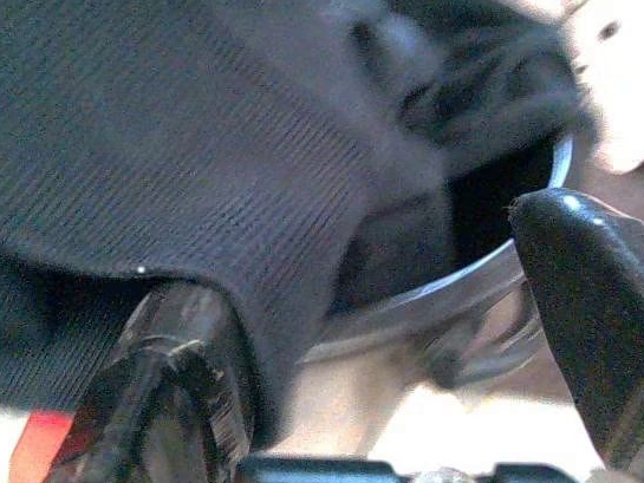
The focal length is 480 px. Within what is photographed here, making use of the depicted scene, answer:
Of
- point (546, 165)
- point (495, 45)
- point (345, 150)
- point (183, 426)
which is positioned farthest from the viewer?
point (495, 45)

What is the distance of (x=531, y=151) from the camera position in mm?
206

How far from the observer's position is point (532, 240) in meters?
0.09

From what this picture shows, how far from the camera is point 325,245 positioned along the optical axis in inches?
3.60

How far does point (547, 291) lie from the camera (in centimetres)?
8.6

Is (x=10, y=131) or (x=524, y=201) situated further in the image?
(x=524, y=201)

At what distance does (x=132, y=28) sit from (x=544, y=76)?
0.21 meters

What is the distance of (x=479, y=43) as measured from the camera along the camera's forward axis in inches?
9.87

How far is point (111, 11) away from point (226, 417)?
7.1 cm

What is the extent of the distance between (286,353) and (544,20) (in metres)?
0.25

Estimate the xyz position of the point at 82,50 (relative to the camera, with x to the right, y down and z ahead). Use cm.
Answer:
(-4.1, -3.2, 8.0)

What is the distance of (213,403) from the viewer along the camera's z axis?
67 mm

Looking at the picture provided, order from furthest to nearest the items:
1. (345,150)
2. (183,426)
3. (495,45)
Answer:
(495,45) > (345,150) > (183,426)

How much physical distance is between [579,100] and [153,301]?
20.4 cm

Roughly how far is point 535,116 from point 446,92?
62 millimetres

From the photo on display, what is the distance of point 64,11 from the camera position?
79 mm

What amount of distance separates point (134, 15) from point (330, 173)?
46 millimetres

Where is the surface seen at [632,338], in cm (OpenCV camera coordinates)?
(4.1, 1.3, 6.3)

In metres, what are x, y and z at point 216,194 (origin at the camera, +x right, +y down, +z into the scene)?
(-0.018, -0.008, 0.084)

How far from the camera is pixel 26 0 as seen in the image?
3.00 inches

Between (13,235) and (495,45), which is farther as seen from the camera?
(495,45)

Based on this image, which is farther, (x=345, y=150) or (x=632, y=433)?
(x=345, y=150)

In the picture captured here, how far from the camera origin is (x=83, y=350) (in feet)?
0.28
